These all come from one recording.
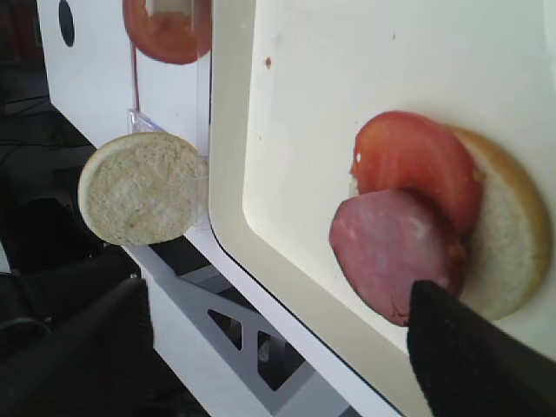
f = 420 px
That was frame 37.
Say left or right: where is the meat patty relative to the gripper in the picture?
right
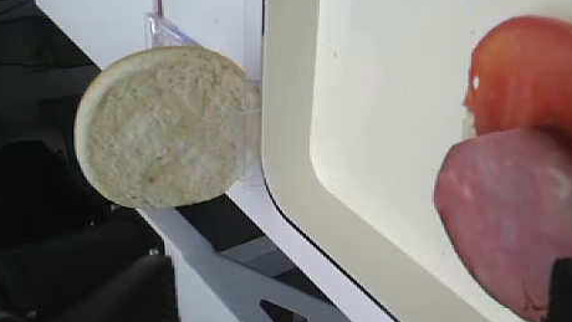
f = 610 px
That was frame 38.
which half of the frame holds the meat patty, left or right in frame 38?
right
